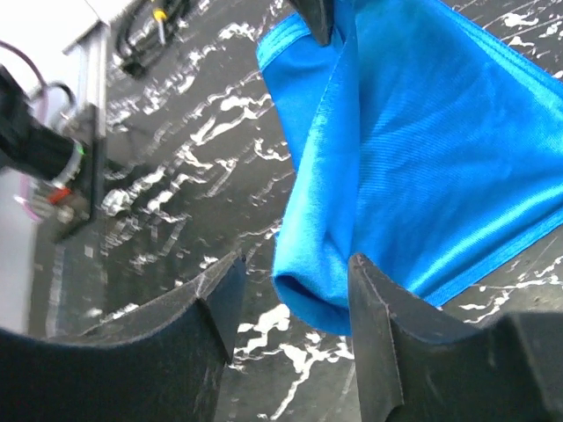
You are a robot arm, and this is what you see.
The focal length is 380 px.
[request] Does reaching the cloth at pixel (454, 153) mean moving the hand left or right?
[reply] Right
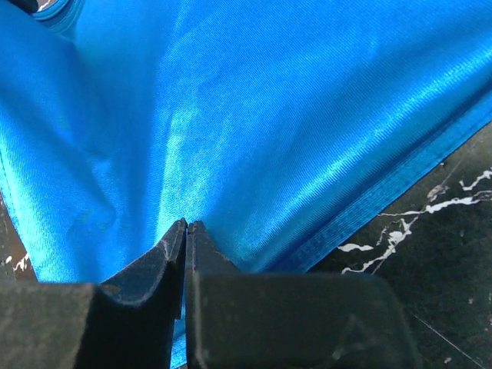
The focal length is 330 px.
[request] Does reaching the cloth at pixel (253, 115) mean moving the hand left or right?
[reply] Right
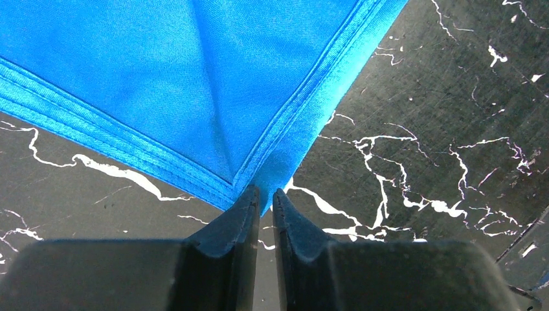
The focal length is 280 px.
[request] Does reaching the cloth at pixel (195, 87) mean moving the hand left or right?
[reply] Left
